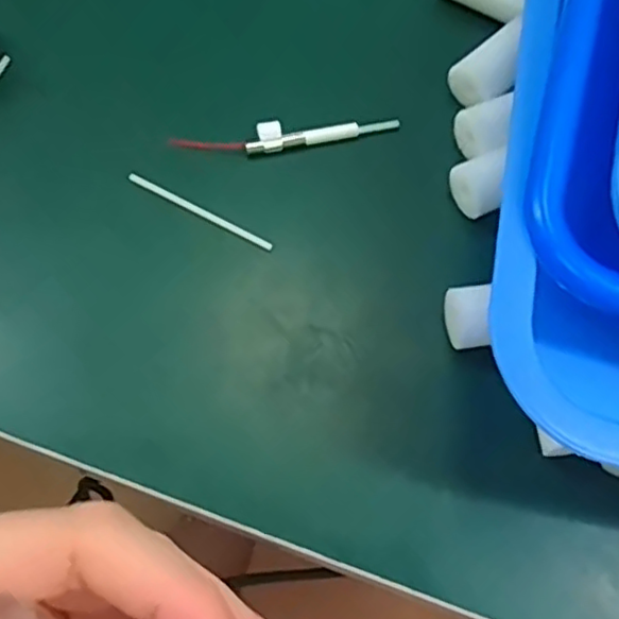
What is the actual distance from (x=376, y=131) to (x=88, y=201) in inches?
4.55

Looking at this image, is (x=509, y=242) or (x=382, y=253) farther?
(x=382, y=253)

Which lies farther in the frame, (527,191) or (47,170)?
(47,170)

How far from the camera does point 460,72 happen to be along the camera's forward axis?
0.927 feet

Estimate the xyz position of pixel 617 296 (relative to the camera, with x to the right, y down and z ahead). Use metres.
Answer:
(0.086, -0.003, 0.194)

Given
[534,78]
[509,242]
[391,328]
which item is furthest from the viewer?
[391,328]

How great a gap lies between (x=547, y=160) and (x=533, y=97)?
24 mm

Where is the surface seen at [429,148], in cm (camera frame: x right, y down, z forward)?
(4.7, -6.3, 27.9)

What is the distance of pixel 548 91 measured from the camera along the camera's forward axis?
0.218 meters

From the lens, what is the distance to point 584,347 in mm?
210

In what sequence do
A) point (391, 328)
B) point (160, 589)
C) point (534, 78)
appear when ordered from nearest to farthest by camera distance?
point (160, 589) → point (534, 78) → point (391, 328)

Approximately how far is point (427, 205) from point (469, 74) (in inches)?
2.17

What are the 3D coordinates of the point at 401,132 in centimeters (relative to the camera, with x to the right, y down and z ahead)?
(3.7, -7.0, 28.3)

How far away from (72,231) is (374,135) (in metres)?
0.124

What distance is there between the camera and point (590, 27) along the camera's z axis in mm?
224

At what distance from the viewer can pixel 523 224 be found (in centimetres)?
20.2

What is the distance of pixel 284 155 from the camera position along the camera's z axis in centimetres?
27.8

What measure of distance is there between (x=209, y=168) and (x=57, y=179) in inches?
2.33

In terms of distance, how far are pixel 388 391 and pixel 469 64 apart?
0.438 ft

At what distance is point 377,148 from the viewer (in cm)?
28.2

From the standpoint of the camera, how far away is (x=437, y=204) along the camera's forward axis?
0.273m

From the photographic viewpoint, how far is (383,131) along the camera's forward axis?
282 mm
